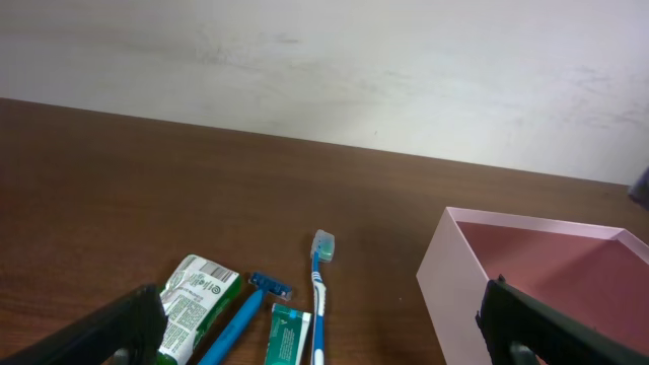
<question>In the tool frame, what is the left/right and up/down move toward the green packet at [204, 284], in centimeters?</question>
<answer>left by 9.6 centimetres, down by 11.6 centimetres</answer>
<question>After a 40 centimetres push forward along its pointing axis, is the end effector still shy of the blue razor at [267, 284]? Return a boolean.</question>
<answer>false</answer>
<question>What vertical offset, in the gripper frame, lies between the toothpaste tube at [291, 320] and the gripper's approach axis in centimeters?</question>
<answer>down by 14.9 centimetres</answer>
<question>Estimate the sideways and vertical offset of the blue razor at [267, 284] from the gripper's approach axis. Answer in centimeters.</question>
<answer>left by 5.3 centimetres, down by 14.3 centimetres</answer>
